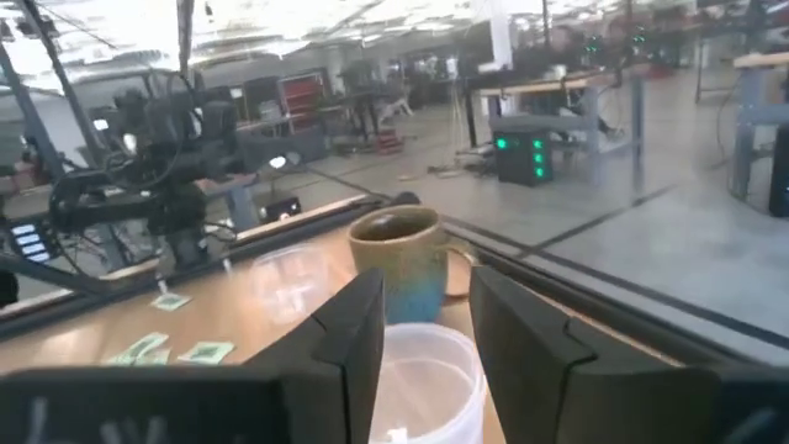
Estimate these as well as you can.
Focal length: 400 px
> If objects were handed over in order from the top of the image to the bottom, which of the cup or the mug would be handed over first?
The mug
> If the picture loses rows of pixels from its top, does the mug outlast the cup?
No
